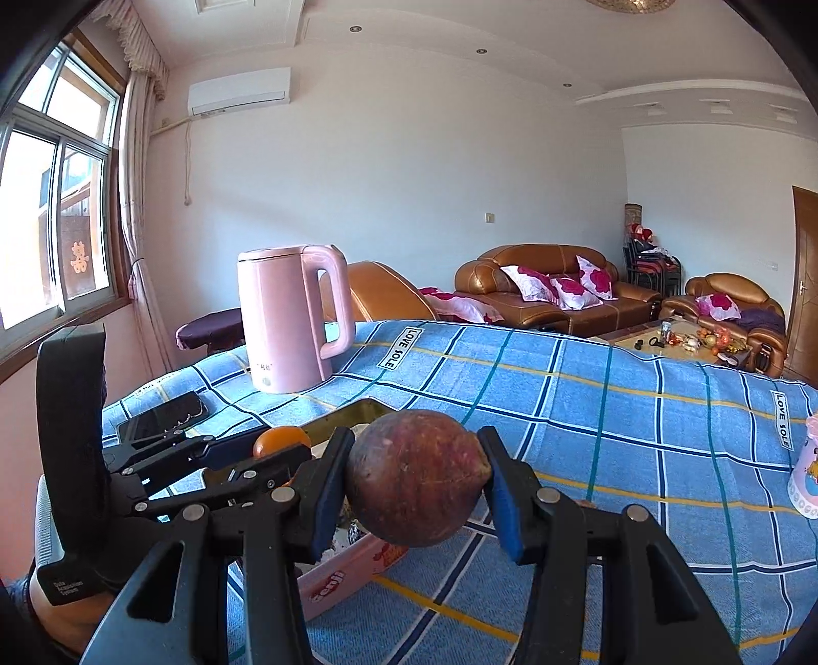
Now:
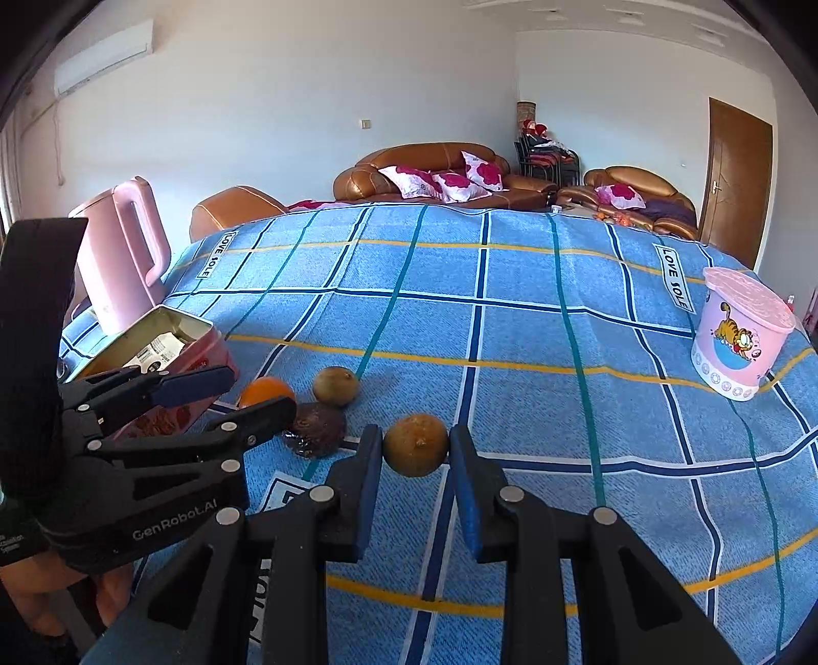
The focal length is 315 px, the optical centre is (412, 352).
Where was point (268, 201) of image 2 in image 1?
[405, 284]
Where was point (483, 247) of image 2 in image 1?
[659, 396]
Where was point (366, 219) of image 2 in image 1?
[562, 352]
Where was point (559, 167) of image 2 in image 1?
[663, 275]
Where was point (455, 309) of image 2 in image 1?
[644, 452]
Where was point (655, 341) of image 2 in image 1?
[767, 477]
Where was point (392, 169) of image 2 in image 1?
[514, 269]
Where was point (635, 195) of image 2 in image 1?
[732, 304]
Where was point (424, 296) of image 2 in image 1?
[621, 439]
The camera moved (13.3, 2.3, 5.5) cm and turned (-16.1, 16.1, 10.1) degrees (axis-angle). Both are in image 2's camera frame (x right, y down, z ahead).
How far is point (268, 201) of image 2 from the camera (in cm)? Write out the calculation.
In image 1: (405, 284)
Lens distortion: too large to triangulate
Estimated depth ~ 105.4 cm
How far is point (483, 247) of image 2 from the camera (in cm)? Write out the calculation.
In image 1: (659, 396)
Lens distortion: too large to triangulate
Estimated depth ~ 31.0 cm
